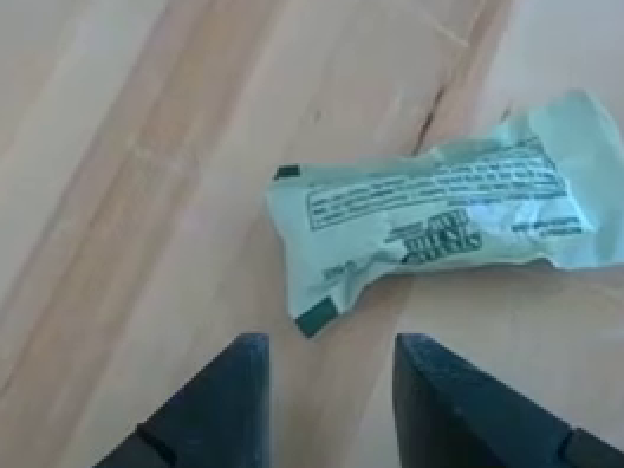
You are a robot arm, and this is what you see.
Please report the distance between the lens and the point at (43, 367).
0.130 metres.
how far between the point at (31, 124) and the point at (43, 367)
0.053 metres.
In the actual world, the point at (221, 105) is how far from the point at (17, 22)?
0.057 metres.
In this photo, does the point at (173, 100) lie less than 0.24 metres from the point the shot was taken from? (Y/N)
Y.
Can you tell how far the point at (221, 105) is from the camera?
0.149 metres.
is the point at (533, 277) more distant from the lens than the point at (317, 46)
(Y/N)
N.
